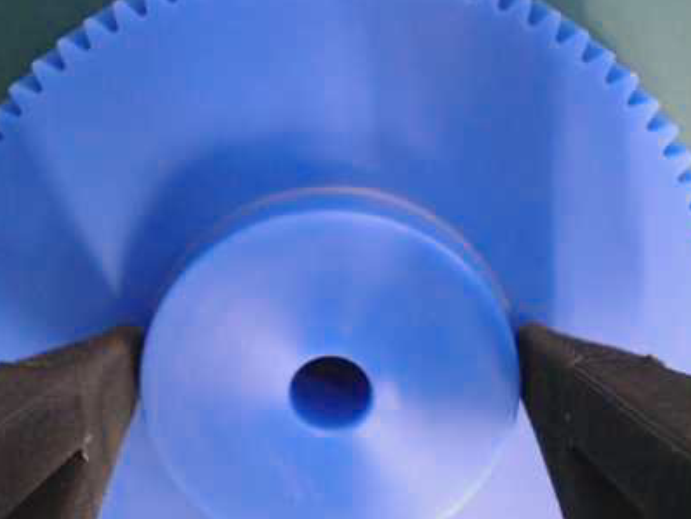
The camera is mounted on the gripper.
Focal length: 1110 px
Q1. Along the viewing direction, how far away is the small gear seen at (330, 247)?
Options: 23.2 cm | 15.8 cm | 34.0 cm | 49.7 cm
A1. 15.8 cm

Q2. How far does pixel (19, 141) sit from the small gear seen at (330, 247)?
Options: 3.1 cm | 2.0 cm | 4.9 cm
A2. 4.9 cm

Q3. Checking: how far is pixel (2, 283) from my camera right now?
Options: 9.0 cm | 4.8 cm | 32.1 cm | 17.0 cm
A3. 17.0 cm

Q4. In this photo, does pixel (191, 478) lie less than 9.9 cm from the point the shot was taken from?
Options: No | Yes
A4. No

